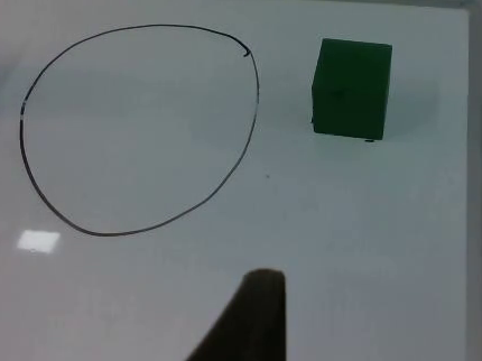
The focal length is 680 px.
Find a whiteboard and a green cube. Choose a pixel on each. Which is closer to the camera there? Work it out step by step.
Whiteboard: at (138, 121), depth ≈ 50.3 cm
Green cube: at (350, 90), depth ≈ 44.5 cm
Depths: 44.5 < 50.3
Closer to the camera: green cube
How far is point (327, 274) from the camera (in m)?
0.413
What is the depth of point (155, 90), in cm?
52.4
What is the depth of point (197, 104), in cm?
51.1
